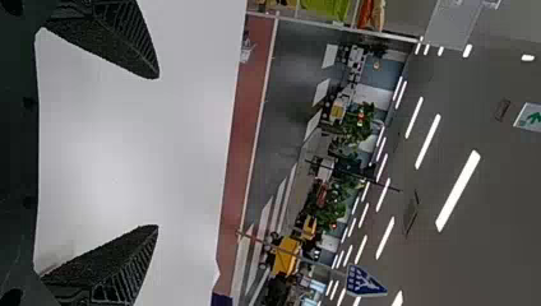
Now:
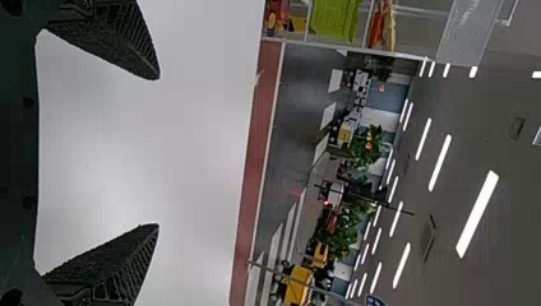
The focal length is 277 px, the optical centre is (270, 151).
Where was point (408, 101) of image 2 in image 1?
[402, 79]
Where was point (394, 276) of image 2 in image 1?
[378, 247]
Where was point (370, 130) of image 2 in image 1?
[363, 107]
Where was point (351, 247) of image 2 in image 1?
[339, 221]
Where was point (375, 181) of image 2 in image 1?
[365, 158]
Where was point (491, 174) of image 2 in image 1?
[474, 153]
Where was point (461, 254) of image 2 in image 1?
[439, 228]
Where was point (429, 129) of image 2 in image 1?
[420, 108]
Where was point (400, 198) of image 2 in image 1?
[387, 175]
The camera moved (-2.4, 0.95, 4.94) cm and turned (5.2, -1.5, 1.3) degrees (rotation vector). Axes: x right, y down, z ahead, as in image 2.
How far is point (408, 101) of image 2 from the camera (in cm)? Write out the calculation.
Same point in image 1: (402, 79)
Lens distortion: small
Corrected for the turn = (402, 79) rotated by (-5.2, 1.5, -1.3) degrees = (407, 102)
Parallax in x = 407 - 408 = -1 px, too small to triangulate
Estimated depth ~ 871.3 cm
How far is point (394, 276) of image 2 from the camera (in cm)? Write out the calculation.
Same point in image 1: (378, 247)
Lens distortion: small
Corrected for the turn = (378, 247) rotated by (-5.2, 1.5, -1.3) degrees = (393, 275)
Parallax in x = 393 - 394 = -1 px, too small to triangulate
Estimated depth ~ 660.1 cm
